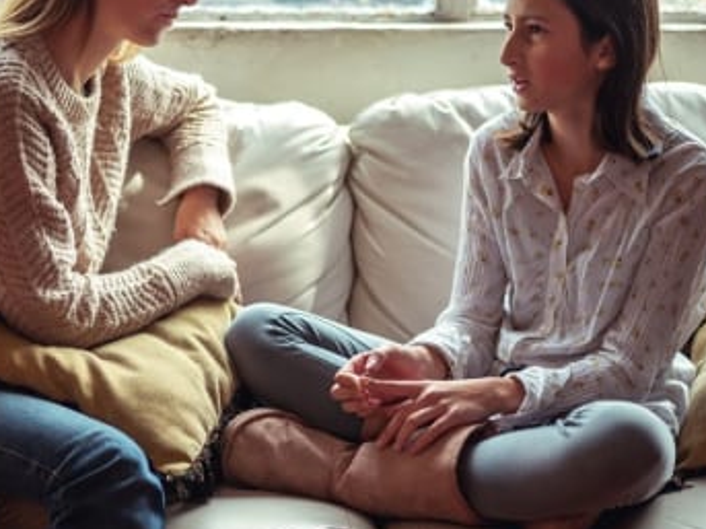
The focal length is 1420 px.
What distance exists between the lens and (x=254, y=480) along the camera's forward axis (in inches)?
75.0

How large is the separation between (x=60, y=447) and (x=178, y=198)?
0.64m

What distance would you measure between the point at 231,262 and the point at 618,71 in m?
0.63

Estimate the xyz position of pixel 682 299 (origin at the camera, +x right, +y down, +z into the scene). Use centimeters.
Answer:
(43, 5, 190)

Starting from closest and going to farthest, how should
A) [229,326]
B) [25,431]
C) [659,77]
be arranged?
[25,431] < [229,326] < [659,77]

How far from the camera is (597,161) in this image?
2005 mm

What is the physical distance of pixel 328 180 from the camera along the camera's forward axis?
2.36 metres

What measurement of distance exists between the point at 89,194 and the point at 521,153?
2.04ft

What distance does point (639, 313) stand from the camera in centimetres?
190

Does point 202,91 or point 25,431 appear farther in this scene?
point 202,91

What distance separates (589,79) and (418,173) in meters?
0.43

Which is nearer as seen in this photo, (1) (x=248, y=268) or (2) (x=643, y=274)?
(2) (x=643, y=274)

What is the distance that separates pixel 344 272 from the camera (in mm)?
2365

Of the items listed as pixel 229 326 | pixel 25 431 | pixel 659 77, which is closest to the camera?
pixel 25 431

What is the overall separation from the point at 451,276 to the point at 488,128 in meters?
0.30

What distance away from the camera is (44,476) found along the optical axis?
66.5 inches

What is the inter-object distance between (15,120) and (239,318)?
1.46 ft

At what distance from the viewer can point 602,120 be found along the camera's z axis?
6.53ft

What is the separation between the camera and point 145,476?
170 centimetres

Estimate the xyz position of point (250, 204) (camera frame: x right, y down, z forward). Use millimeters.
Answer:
(-167, -96, 2287)

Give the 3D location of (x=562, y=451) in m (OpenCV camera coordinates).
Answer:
(0.25, 0.23, 1.75)

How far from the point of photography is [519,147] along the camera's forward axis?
2061mm

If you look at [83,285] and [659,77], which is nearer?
[83,285]
